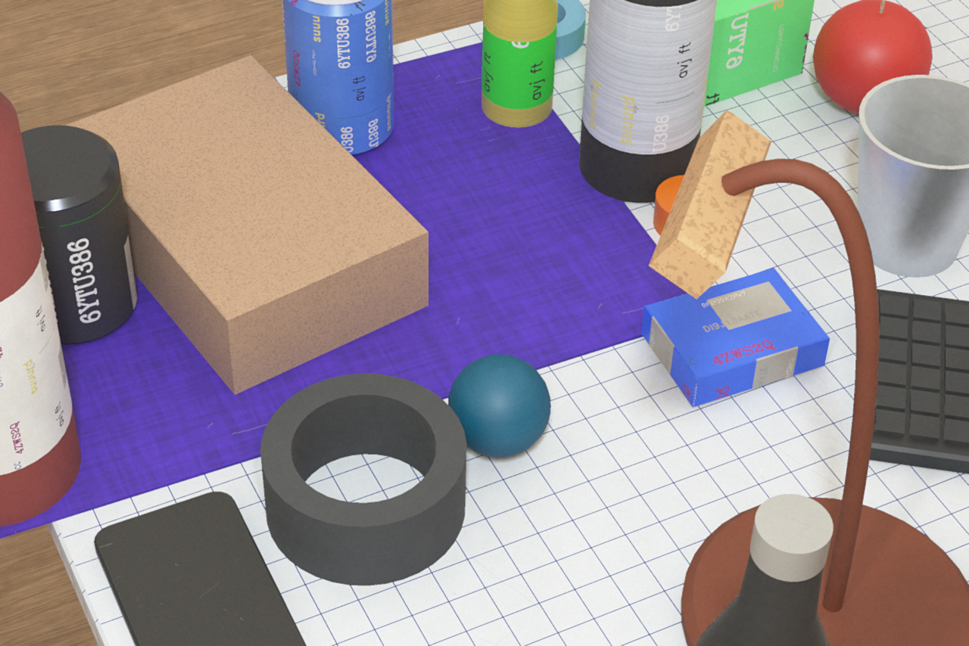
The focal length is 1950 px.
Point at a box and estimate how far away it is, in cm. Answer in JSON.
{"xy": [734, 336], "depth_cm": 111.3}
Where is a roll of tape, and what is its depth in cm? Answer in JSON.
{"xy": [364, 528], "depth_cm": 98.0}
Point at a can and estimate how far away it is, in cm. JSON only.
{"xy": [82, 230], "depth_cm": 107.3}
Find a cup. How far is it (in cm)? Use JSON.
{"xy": [908, 191], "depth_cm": 113.5}
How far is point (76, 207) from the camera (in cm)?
106.0
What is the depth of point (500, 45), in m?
1.244
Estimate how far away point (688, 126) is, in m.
1.203
